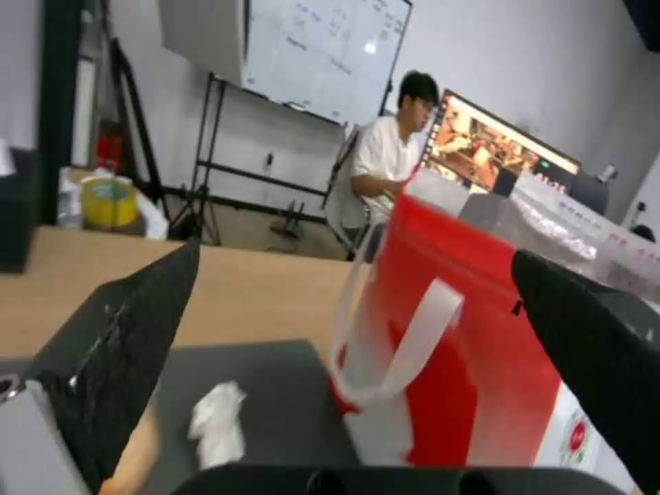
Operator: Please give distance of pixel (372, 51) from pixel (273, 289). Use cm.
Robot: ~286.4cm
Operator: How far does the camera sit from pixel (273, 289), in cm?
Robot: ~67.7cm
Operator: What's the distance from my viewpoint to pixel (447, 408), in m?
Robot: ~0.281m
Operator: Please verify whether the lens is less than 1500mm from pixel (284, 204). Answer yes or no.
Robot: No
